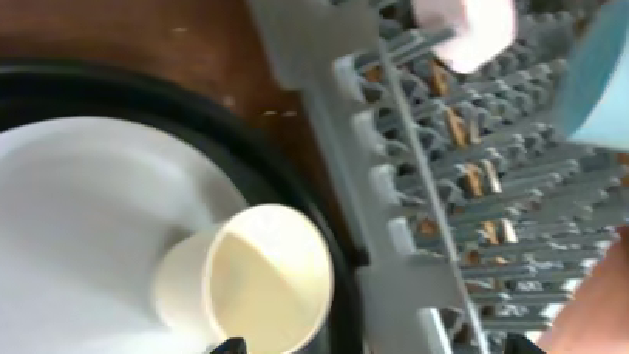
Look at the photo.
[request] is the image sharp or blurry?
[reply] It's fairly blurry, with soft edges throughout.
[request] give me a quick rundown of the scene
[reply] A cream cup lies on its side on a pale plate, with a black rim around the plate, over a dark brown surface. To the right is a grey rack with rows of slats, with a pale pink item and a light blue item in or above it.
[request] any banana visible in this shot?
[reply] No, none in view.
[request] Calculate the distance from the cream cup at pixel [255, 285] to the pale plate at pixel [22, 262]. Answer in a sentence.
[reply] Between the cream cup at pixel [255, 285] and the pale plate at pixel [22, 262], the distance is 4.7 inches.
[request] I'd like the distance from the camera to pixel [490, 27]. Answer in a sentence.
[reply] From where the picture was taken, pixel [490, 27] is about 17.7 inches away.
